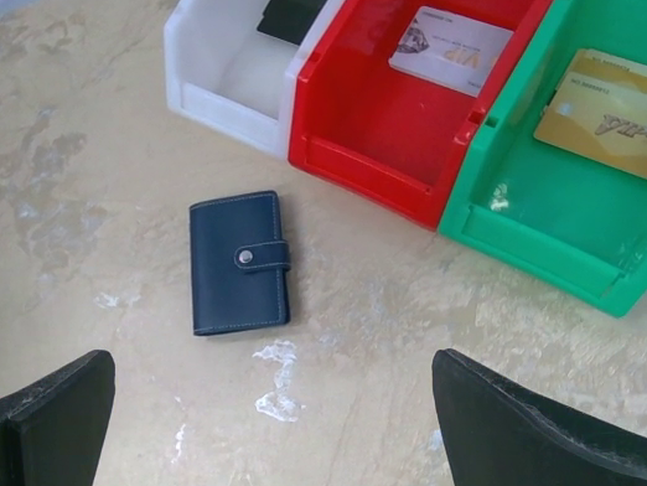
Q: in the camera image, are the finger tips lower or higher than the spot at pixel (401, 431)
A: Higher
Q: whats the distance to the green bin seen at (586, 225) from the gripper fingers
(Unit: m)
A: 0.295 m
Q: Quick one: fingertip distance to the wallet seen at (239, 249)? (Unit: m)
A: 0.258 m
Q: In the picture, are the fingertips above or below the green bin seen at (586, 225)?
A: Below
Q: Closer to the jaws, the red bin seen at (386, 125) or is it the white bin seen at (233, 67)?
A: The red bin
